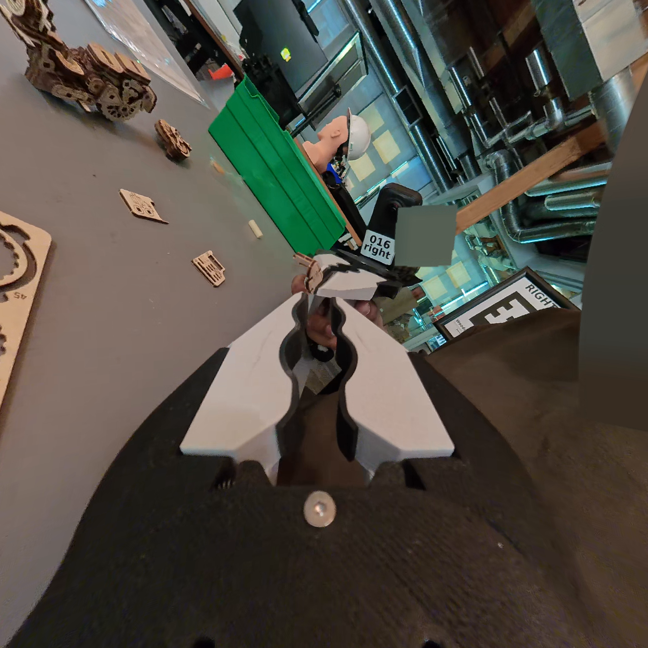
Operator: What's the z-distance of the spot at (583, 75) from the camera? Measure in meters. Number only.
Robot: 1.87
Operator: If you measured from the camera, would the largely built wooden model at pixel (91, 84) or the grey table at pixel (105, 263) be closer?
Robot: grey table
Operator: What is the true 3D distance from the spot at (545, 175) to the grey table at pixel (105, 263)? Measure in meters. Number only.
Robot: 3.33
